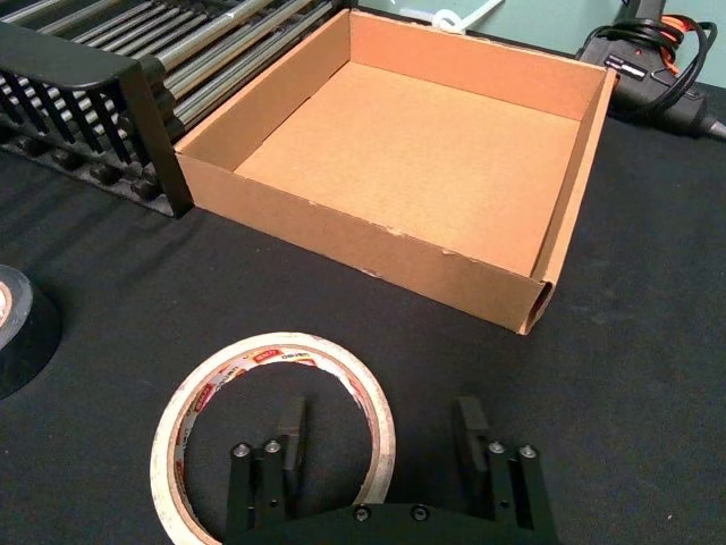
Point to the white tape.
(187,403)
